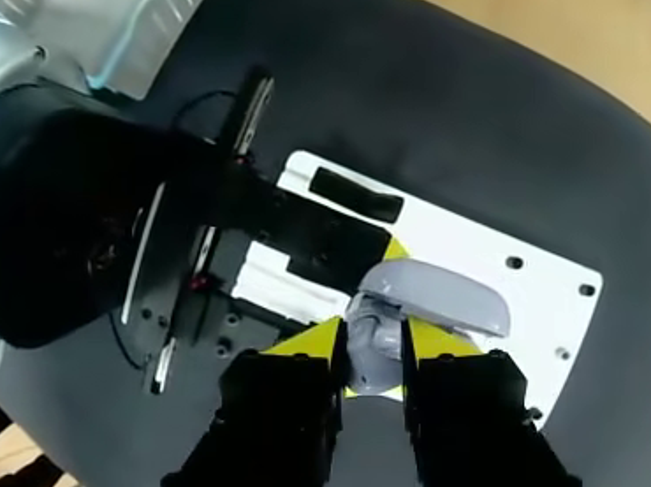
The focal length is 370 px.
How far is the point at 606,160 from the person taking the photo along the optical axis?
0.274 meters

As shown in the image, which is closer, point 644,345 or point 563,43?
point 644,345

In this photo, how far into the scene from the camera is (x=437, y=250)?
0.282 m

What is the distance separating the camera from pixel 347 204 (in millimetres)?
266

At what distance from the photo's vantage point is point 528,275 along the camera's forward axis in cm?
27.6

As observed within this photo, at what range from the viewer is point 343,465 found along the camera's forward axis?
295mm

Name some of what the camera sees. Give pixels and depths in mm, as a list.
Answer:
- case lid (440, 296): 102 mm
- earbud (366, 348): 109 mm

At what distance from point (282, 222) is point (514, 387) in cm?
8.7

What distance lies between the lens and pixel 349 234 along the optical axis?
124 millimetres

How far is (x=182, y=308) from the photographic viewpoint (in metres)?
0.129

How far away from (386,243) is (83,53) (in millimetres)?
435

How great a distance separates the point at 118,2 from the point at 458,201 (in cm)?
44.3

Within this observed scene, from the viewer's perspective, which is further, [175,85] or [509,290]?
[175,85]

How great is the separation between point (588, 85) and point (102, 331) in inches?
21.06

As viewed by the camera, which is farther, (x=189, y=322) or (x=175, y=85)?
(x=175, y=85)

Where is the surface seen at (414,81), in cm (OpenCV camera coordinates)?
(7.4, -13.8, 29.1)

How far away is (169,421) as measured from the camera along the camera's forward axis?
0.305m

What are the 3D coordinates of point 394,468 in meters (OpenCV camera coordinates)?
(0.052, 0.208, 0.291)
